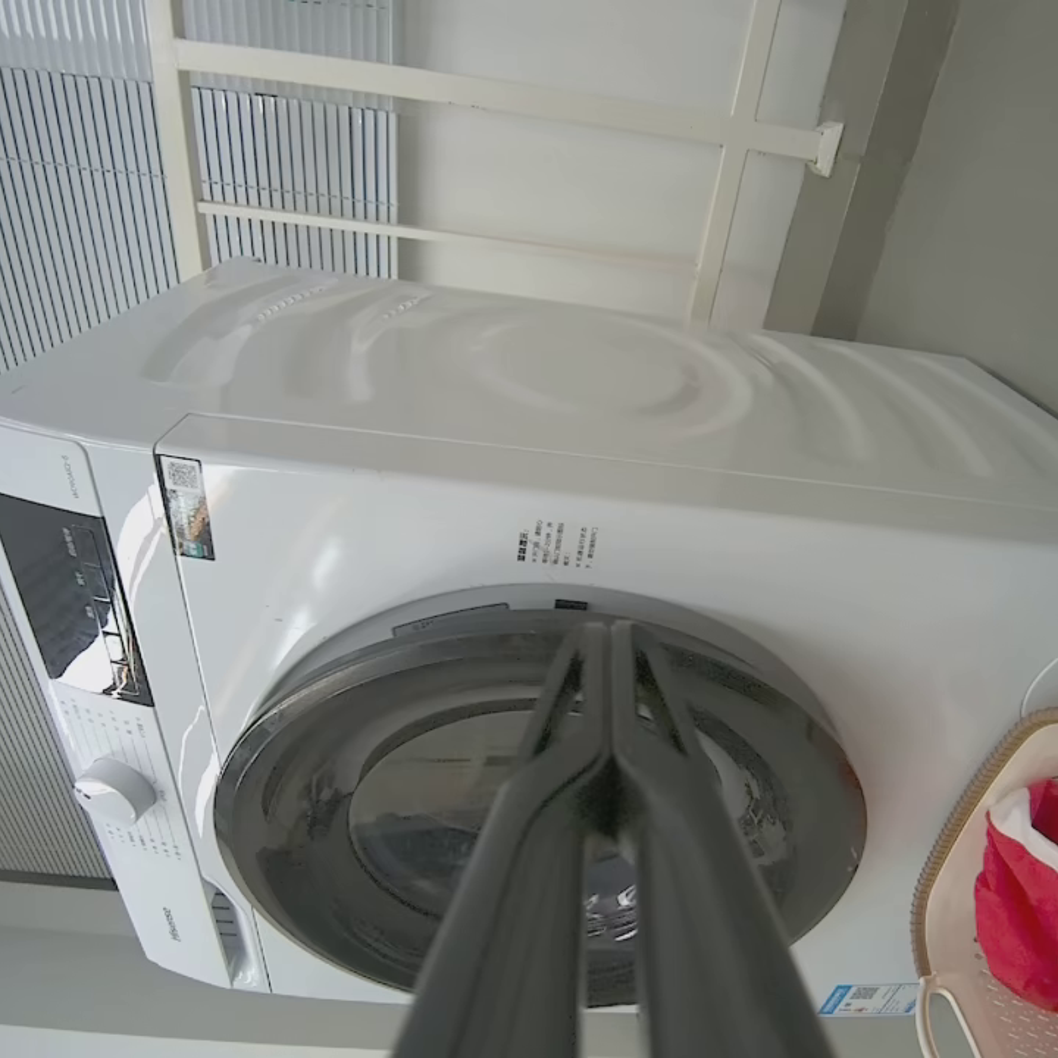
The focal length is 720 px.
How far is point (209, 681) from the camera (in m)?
0.506
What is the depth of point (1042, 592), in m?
0.475
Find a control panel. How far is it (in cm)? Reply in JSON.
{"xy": [68, 597], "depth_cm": 47.8}
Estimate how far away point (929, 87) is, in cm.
100.5
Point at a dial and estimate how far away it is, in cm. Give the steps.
Location: (115, 791)
Edges: (89, 765), (141, 817)
Apparent size = √((141 − 89)² + (817 − 765)²) = 74 px
Real size ≈ 5.8 cm
Distance from the camera = focal length × real size ÷ apparent size = 720 × 5.8 ÷ 74 = 56.4 cm
